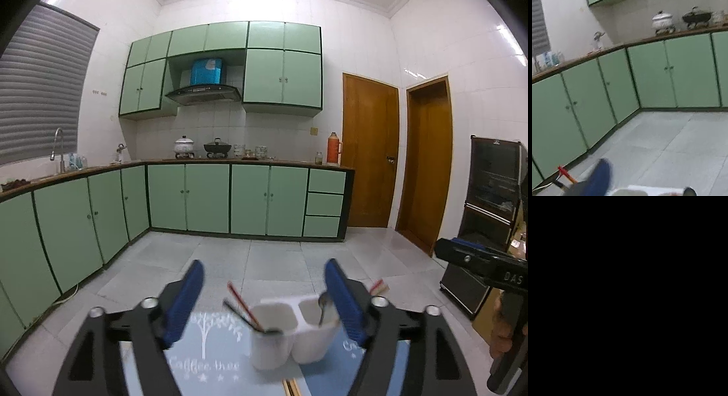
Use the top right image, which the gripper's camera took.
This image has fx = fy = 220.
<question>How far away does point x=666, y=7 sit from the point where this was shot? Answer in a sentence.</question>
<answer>Point x=666, y=7 has a depth from the camera of 2.39 m.</answer>
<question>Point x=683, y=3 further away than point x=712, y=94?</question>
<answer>Yes</answer>
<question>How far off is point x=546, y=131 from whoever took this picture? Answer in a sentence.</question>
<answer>Point x=546, y=131 is at a depth of 1.56 m.</answer>
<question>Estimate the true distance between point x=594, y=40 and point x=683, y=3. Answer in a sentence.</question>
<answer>The 3D distance between point x=594, y=40 and point x=683, y=3 comes to 1.13 m.</answer>
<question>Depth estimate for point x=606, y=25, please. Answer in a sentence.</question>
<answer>The distance between the lens and point x=606, y=25 is 2.81 m.</answer>
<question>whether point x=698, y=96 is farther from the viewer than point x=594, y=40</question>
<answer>No</answer>
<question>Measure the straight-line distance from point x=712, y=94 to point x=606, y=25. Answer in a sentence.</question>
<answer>The estimated distance from point x=606, y=25 to point x=712, y=94 is 1.69 m.</answer>
